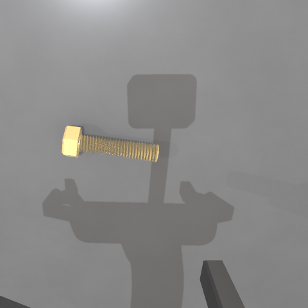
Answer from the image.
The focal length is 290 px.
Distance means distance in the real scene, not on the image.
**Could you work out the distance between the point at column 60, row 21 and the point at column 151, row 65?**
Somewhere around 79 mm.

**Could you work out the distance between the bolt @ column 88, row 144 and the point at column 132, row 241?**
Somewhere around 128 mm.

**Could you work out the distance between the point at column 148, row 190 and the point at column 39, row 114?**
Somewhere around 126 mm.

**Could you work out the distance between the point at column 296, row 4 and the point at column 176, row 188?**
Somewhere around 177 mm.

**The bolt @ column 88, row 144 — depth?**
Close to 243 mm.

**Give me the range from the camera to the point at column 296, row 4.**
Roughly 231 mm.

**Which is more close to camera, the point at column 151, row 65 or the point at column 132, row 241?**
The point at column 151, row 65.

